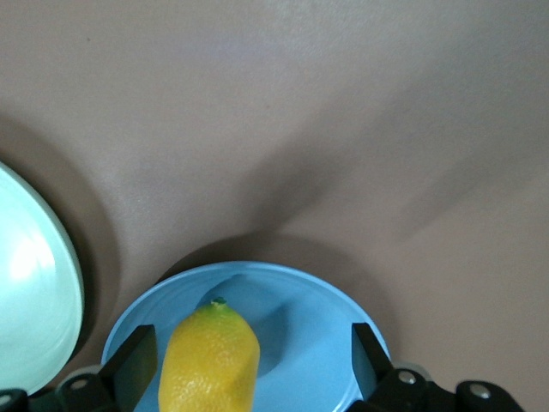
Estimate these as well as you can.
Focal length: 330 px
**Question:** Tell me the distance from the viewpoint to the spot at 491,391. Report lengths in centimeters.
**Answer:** 9.4 cm

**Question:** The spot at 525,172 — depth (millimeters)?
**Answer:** 206 mm

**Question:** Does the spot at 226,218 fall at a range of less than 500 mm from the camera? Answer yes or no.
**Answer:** Yes

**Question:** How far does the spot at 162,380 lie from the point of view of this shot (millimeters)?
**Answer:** 183 mm

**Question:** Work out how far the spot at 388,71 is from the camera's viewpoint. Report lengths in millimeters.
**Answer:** 188 mm

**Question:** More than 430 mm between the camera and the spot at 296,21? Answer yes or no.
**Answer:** No

